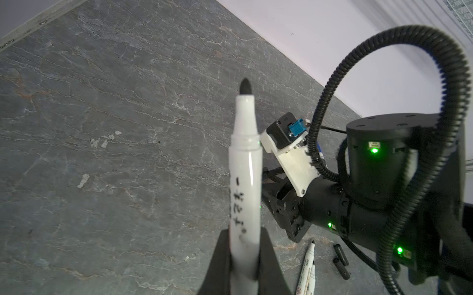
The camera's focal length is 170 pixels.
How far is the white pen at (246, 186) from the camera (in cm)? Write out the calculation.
True size ≈ 1.2 cm
Edges: (230, 186), (261, 186)
Size in pixels = 261 - 230 = 31 px
Distance from the camera = focal length * true size / size in pixels = 170 * 1.2 / 31 = 6.6 cm
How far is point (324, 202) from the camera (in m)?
0.191
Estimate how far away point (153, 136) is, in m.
0.258
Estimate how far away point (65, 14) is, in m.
0.260
